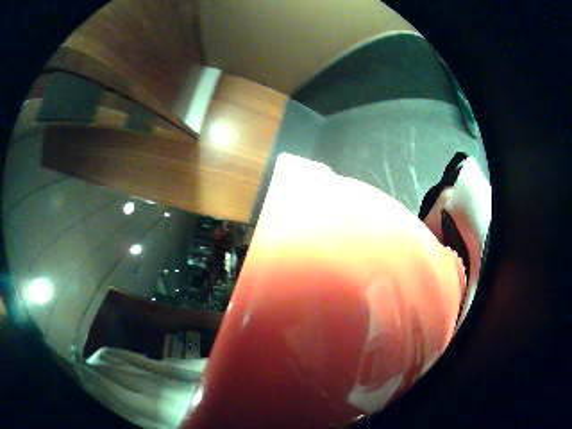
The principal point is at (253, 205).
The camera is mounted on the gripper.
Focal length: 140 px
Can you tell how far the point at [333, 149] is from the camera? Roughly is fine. Around 484 mm.
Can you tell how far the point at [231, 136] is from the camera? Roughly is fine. Around 521 mm.
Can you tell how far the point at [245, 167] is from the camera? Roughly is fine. Around 578 mm.
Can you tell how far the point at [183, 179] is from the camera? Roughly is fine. Around 557 mm.
